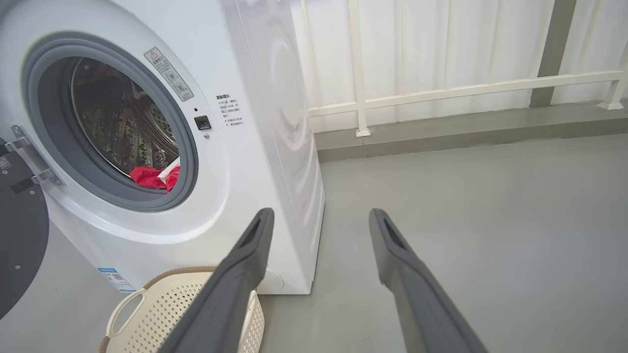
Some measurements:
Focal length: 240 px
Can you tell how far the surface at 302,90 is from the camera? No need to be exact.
68 cm from the camera.

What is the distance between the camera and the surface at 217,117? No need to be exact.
The camera is 36 cm from the surface at 217,117.

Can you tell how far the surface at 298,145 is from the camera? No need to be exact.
The depth is 58 cm.

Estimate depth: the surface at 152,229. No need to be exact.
54 cm from the camera.

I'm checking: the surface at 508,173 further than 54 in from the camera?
No

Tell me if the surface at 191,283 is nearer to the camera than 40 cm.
No

